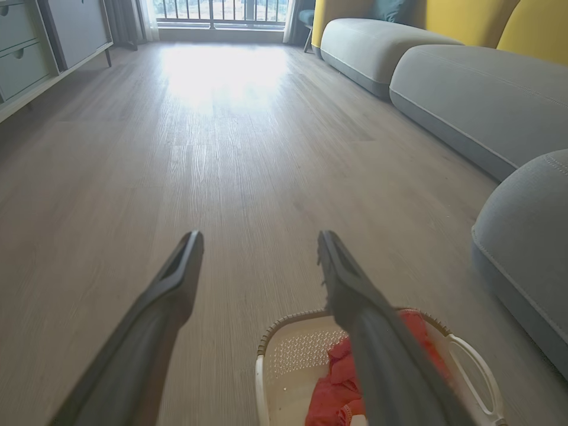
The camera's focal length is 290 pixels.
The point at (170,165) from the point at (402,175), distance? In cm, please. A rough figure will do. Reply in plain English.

Straight-line distance, the point at (170,165) to the point at (402,175): 88 cm.

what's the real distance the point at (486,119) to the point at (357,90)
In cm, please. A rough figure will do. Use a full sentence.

The point at (357,90) lies at a distance from the point at (486,119) of about 104 cm.

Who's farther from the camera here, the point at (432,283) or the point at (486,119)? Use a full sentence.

Comparing the point at (486,119) and the point at (432,283), the more distant object is the point at (486,119).

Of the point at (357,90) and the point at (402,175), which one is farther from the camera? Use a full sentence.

Of the point at (402,175) and the point at (357,90), the camera is farther from the point at (357,90).

